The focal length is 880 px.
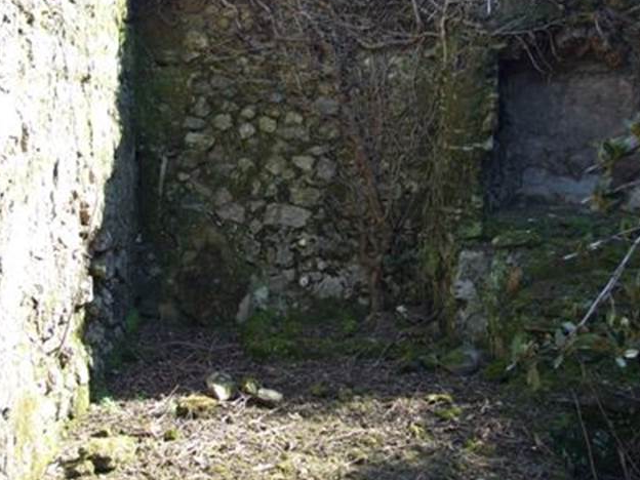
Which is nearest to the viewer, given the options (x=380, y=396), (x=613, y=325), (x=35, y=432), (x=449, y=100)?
(x=613, y=325)

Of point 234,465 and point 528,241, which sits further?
point 528,241

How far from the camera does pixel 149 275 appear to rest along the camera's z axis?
536 cm

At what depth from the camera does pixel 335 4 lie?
218 inches

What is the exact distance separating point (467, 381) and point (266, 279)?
4.96 ft

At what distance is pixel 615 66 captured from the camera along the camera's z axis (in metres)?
5.22

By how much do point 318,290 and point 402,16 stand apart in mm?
1789

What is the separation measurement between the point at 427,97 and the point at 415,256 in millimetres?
979

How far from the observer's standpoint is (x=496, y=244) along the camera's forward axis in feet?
16.0

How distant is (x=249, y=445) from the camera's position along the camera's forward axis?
375 cm

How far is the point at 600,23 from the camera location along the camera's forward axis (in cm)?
508

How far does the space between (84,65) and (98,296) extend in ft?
3.81

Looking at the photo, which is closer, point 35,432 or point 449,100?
point 35,432

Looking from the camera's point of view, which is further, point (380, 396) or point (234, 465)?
point (380, 396)

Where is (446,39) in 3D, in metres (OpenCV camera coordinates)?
(0.77, -1.22, 5.33)

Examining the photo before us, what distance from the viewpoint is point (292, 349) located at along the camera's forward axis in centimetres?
490

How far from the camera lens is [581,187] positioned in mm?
5300

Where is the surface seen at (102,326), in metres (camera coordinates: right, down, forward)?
(-1.11, 0.44, 4.51)

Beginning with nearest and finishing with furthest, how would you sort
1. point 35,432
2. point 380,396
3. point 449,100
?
point 35,432
point 380,396
point 449,100

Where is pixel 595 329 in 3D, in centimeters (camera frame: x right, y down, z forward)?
(112, 36, 364)

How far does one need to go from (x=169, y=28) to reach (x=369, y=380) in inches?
103

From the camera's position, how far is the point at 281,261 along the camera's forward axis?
17.9ft

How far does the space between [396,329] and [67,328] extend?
6.51 ft
